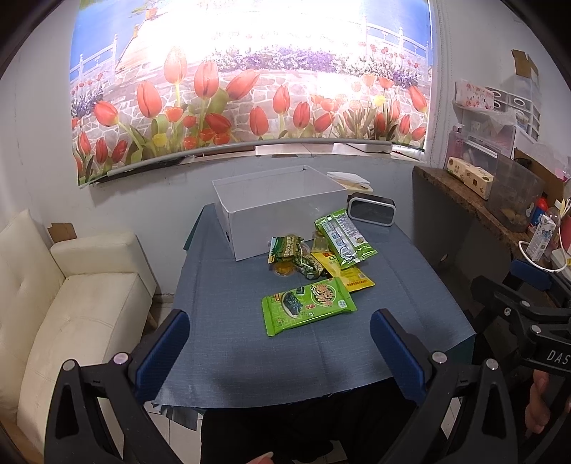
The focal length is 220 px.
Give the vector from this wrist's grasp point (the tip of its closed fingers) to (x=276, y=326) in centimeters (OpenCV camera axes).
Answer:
(-0.8, 9.1, 20.3)

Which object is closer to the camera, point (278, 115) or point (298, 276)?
point (298, 276)

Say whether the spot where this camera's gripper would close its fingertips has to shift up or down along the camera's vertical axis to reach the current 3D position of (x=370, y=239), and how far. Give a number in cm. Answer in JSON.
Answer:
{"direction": "up", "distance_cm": 5.4}

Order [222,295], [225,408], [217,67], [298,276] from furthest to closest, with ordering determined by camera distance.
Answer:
1. [217,67]
2. [298,276]
3. [222,295]
4. [225,408]

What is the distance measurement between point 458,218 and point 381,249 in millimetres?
965

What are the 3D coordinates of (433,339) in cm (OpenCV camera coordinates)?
(27.0, 16.5, 29.6)

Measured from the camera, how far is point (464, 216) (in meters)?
0.987

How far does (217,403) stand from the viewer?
0.782 feet

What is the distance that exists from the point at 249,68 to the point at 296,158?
1.182ft

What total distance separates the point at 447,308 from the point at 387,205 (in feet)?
1.043

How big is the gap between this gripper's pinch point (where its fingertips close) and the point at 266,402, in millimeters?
210

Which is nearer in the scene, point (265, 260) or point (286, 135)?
point (265, 260)

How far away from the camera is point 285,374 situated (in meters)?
0.278

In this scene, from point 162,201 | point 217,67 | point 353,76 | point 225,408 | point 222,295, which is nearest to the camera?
point 225,408

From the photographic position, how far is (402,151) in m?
0.842

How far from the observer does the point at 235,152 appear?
0.751 meters

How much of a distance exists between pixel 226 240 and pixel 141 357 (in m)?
0.481

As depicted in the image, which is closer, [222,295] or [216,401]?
[216,401]

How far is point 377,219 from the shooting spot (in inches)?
22.81

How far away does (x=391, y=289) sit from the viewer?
1.304 ft

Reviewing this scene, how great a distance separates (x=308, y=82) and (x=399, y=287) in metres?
0.654

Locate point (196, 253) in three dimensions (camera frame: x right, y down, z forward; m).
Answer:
(-0.202, 0.015, 0.493)

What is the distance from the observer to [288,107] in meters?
0.610

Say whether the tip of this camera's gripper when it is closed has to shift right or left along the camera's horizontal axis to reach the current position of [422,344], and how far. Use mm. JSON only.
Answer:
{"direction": "right", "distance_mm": 59}

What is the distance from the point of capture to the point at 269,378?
0.274 metres

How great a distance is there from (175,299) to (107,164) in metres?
0.597

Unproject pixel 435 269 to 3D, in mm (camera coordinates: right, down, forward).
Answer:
(1058, 156, 1240)
